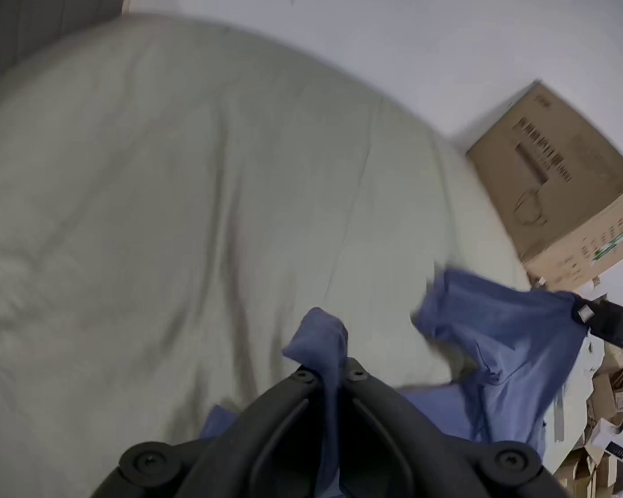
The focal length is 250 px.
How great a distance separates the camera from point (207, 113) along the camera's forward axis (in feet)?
0.995

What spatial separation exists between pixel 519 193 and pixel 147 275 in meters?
0.994

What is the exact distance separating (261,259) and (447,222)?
15.28 inches

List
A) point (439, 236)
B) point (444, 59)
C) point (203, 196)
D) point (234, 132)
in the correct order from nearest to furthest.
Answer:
point (203, 196), point (234, 132), point (439, 236), point (444, 59)

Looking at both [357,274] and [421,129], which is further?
[421,129]

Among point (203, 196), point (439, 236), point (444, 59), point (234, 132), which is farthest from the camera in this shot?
point (444, 59)

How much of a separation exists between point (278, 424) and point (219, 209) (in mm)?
212

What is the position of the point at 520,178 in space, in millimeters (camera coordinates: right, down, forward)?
(727, -258, 666)

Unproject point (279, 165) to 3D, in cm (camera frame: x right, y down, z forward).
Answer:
(-4.1, -10.6, 31.0)

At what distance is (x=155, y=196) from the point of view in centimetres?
21.4

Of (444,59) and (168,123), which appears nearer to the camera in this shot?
(168,123)

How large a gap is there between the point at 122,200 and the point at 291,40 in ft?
2.704

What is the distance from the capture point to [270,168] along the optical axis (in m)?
0.300

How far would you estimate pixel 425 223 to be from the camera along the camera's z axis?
15.82 inches

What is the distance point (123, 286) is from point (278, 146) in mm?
258

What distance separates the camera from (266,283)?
0.729 feet

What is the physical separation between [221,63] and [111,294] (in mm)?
477

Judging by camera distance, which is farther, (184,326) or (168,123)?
(168,123)

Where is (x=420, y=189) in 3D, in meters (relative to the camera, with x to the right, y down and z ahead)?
(0.215, -0.120, 0.466)

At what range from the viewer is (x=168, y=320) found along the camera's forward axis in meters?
0.170

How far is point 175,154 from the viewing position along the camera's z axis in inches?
9.74

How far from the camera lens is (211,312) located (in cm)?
18.8

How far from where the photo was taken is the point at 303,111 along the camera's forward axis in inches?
16.50
